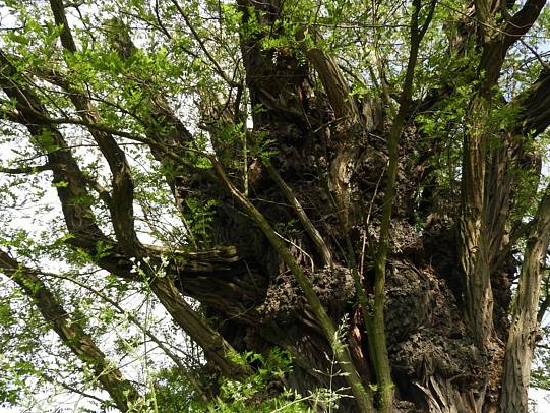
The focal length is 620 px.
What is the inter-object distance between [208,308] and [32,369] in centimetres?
188

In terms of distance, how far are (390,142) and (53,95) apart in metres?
2.41

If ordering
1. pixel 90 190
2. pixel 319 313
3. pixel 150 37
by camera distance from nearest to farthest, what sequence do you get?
pixel 319 313, pixel 90 190, pixel 150 37

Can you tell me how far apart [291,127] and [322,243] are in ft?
4.03

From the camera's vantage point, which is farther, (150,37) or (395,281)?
(150,37)

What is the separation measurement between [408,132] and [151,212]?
2.59 m

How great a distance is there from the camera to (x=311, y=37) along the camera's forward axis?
16.1 feet

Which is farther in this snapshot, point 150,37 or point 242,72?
point 150,37

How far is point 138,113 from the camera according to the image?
4502 millimetres

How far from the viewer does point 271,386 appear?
4996 millimetres

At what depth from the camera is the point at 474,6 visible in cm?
611

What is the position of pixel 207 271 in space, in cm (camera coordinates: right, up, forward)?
(-61, -59, 556)

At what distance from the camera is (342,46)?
16.8 ft

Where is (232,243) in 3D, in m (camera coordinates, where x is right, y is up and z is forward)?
(-0.42, -0.37, 6.03)

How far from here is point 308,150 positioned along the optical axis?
5.84 metres

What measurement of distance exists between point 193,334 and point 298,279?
41.4 inches

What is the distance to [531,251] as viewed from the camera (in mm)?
5480

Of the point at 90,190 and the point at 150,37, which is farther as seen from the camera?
the point at 150,37

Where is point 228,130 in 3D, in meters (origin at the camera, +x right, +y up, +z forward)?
(-0.36, 0.58, 4.81)

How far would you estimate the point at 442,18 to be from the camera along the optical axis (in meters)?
5.21

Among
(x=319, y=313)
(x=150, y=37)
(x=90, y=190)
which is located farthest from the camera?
(x=150, y=37)

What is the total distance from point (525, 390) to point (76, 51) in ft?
14.1

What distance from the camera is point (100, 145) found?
4660 mm
